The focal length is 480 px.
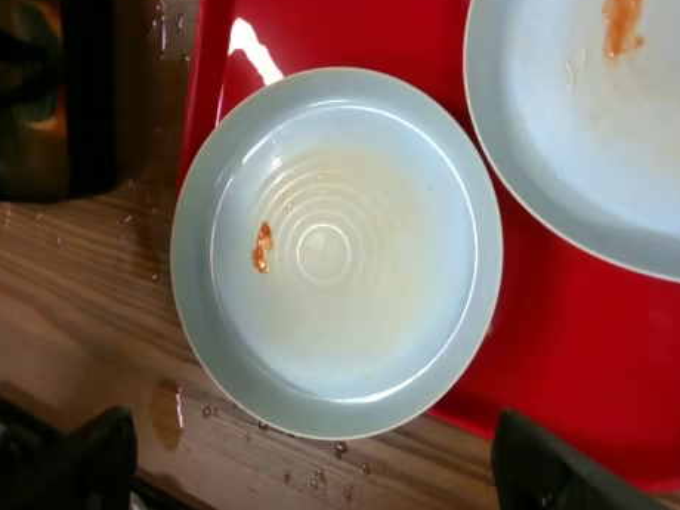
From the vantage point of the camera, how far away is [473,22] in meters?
0.208

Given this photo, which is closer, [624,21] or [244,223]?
[624,21]

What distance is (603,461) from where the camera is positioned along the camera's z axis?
8.42 inches

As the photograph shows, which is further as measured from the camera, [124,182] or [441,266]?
[124,182]

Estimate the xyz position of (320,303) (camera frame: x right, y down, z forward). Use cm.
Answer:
(-1.1, 2.6, 26.0)

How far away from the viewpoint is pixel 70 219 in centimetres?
37.2

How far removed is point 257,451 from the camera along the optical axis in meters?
0.306

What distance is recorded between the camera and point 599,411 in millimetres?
214

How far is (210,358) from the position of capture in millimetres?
266

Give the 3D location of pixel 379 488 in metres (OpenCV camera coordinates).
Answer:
(0.022, 0.131, 0.269)

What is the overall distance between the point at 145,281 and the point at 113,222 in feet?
0.177

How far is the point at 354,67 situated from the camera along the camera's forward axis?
232 millimetres

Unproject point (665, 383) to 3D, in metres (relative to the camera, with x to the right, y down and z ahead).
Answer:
(0.134, 0.053, 0.203)

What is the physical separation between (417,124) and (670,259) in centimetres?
11.6

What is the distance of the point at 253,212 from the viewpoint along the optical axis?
271 millimetres

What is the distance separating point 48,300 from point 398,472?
321 millimetres

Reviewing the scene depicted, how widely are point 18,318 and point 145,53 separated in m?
0.271

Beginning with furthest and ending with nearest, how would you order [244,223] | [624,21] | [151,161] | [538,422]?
[151,161] → [244,223] → [538,422] → [624,21]

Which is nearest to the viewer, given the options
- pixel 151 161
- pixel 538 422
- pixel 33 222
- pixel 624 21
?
pixel 624 21

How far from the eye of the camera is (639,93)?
0.198 meters

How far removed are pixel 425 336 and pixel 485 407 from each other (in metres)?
0.044

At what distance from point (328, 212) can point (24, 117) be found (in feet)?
0.962

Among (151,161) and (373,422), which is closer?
(373,422)
